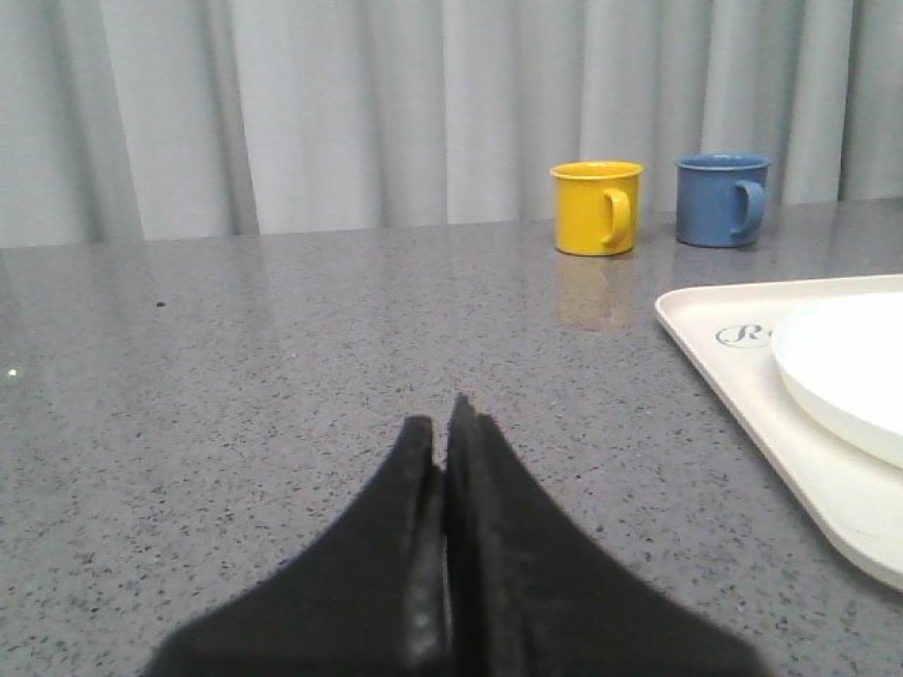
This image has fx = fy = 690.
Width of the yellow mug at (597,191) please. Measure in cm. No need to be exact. Approx. 6 centimeters.
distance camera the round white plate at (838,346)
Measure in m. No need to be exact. Approx. 0.37 meters.
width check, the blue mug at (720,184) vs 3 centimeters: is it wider Yes.
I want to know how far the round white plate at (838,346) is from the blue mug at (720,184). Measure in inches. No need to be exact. Approx. 9 inches.
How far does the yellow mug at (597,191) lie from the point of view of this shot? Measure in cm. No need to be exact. Approx. 56 centimeters.
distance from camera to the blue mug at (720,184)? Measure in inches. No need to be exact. Approx. 22 inches.
